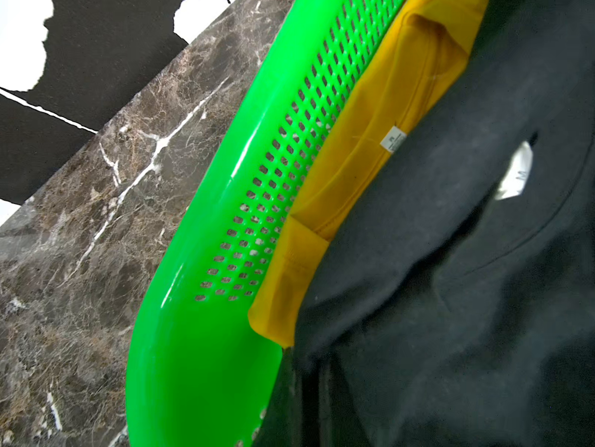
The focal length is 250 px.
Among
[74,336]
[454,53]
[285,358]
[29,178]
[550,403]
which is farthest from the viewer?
[29,178]

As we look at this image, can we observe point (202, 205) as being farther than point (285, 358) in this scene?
Yes

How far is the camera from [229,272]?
0.142m

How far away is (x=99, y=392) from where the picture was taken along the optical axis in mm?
254

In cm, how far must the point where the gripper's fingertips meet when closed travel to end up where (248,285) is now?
7.1

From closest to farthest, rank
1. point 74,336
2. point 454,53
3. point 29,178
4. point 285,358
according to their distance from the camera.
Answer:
point 285,358 → point 454,53 → point 74,336 → point 29,178

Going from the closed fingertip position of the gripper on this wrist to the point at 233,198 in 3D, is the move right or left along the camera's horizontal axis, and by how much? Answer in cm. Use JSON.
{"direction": "left", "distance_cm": 3.7}

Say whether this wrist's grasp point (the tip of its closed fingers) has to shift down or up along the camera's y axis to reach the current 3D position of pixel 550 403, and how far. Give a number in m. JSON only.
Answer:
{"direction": "down", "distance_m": 0.027}

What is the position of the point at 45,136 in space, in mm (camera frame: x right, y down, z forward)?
(-290, -95, 305)

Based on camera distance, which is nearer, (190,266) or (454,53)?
(190,266)

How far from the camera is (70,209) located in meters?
0.317

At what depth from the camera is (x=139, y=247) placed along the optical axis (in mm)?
269

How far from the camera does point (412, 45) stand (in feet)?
0.496

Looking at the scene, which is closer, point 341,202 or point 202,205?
point 202,205

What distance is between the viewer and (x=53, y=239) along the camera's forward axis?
1.043 feet

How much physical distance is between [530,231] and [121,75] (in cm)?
39.2

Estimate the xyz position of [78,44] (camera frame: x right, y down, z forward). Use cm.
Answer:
(-21.6, -16.6, 25.7)

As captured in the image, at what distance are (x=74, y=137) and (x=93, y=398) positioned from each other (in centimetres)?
27.3

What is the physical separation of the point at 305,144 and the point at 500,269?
11.7cm

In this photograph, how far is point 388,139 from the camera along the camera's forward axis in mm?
152

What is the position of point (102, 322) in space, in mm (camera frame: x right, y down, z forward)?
(-197, 93, 269)

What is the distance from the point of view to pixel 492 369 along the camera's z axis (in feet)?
0.360

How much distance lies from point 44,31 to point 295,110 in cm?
27.3

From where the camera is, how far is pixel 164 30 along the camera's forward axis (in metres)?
0.280

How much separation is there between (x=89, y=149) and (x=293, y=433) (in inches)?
15.36

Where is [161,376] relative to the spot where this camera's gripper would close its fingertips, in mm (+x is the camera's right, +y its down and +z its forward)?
(-70, 19, 27)

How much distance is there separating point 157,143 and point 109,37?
0.345ft
